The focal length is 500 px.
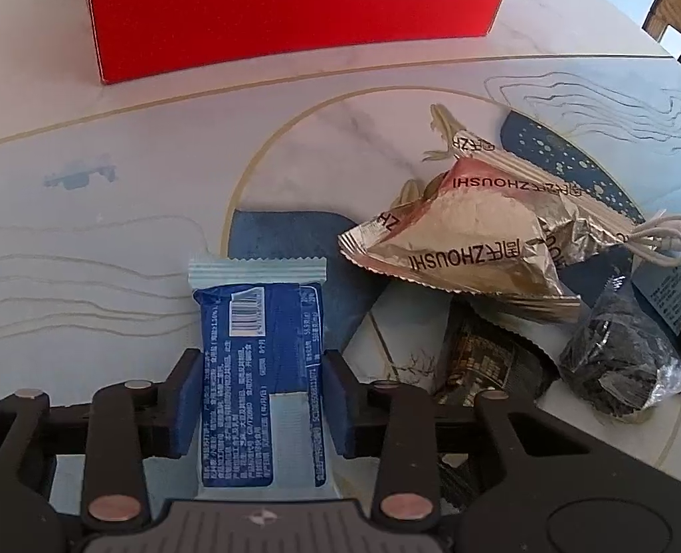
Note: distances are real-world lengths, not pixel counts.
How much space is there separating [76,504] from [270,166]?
0.167 metres

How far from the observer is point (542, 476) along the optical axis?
6.9 cm

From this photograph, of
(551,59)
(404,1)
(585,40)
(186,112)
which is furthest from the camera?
(585,40)

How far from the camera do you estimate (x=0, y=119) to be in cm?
21.5

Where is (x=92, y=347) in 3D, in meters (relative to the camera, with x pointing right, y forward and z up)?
(-0.090, 0.166, -0.028)

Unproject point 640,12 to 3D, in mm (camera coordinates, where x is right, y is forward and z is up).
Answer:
(1392, 1681, 1106)

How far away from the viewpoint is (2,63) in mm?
239

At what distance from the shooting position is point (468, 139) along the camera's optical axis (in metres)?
0.255

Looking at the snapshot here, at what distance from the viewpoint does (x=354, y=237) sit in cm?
20.0

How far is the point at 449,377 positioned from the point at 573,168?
0.613 feet

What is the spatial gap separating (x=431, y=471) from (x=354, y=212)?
16.2 centimetres

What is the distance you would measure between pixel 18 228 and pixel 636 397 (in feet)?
0.886

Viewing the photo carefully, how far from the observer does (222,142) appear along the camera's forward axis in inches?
9.13

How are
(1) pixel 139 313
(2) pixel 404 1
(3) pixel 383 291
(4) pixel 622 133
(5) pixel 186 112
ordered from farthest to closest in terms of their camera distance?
(4) pixel 622 133
(2) pixel 404 1
(5) pixel 186 112
(3) pixel 383 291
(1) pixel 139 313

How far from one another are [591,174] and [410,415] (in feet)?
0.826

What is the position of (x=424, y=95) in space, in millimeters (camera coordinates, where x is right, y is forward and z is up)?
(53, 284, 107)

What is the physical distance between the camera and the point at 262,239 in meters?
0.206

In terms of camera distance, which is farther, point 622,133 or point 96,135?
point 622,133

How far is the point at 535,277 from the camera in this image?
17.0 centimetres

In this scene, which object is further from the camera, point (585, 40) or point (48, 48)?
point (585, 40)

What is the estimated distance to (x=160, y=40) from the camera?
0.233 metres

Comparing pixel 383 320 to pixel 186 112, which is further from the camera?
pixel 186 112

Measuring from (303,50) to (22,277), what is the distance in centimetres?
21.3
